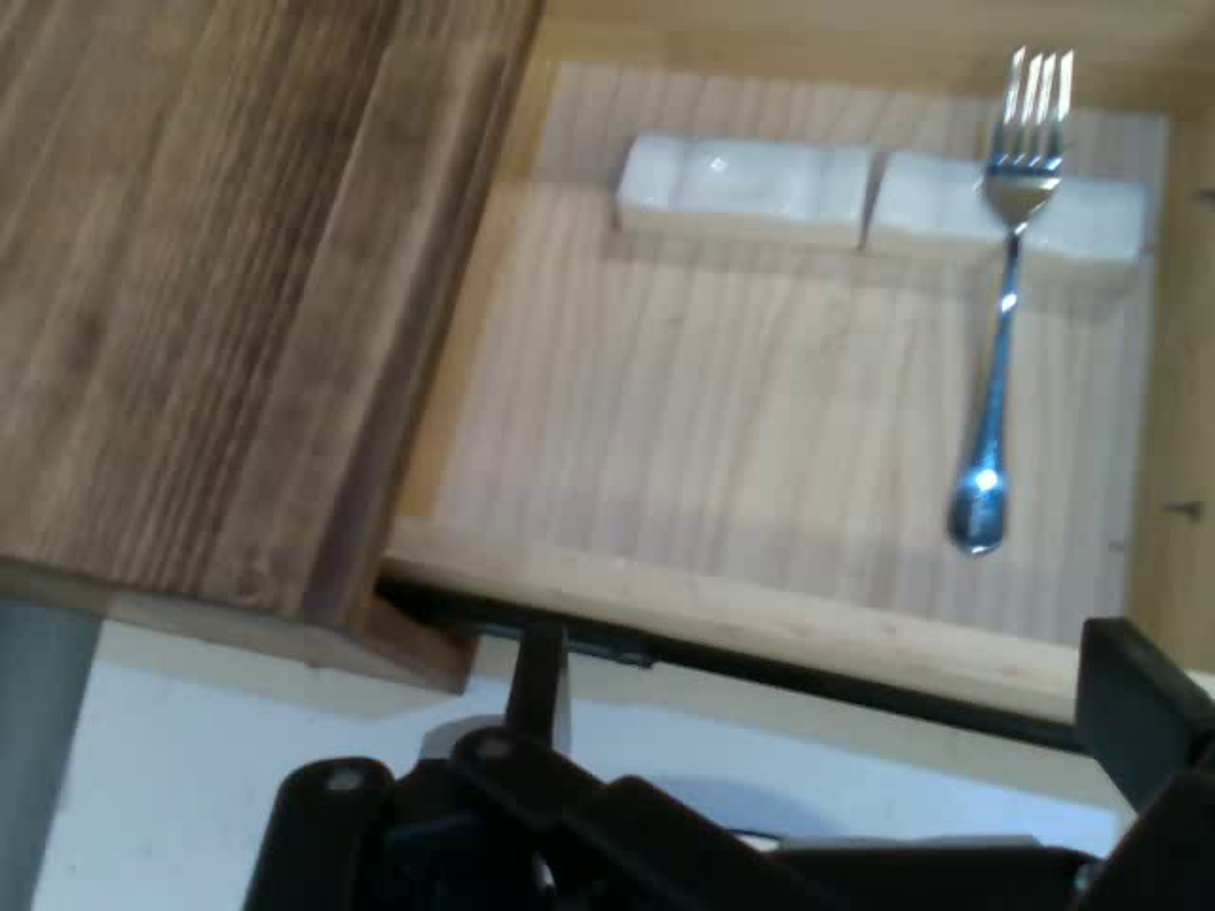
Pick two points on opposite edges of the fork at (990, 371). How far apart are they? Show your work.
Real span: about 21.0 cm
Edge pixels: (963, 548), (1041, 53)
Span in the image = sqrt((1041 - 963)^2 + (548 - 53)^2) = 501 px
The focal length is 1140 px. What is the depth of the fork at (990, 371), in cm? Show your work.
Distance = focal length * real span / span in the image = 1140 * 21.0 / 501 = 47.8 cm
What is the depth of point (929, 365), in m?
0.471
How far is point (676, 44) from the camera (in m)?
0.529
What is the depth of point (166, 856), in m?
0.476
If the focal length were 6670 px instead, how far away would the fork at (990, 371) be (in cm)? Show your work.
Distance = focal length * real span / span in the image = 6670 * 21.0 / 501 = 279.6 cm
